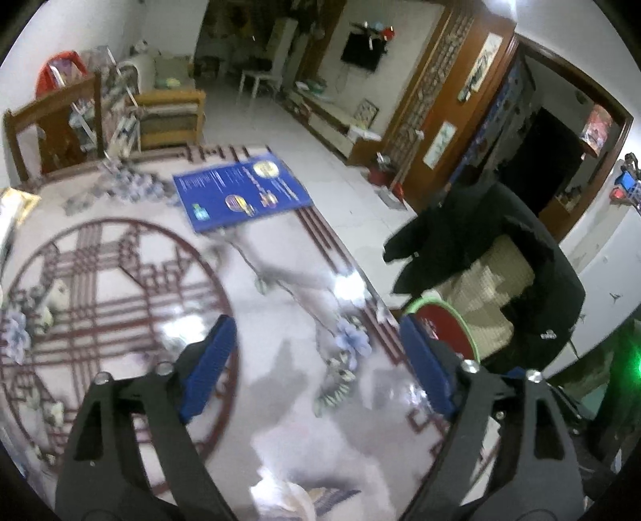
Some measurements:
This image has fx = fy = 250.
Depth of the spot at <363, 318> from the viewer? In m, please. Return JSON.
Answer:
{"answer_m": 0.37}
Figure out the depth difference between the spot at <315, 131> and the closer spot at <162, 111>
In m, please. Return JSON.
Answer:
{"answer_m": 1.52}
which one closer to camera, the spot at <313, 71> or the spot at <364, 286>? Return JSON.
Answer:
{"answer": "spot at <364, 286>"}
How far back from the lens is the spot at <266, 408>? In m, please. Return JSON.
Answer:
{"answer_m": 0.23}
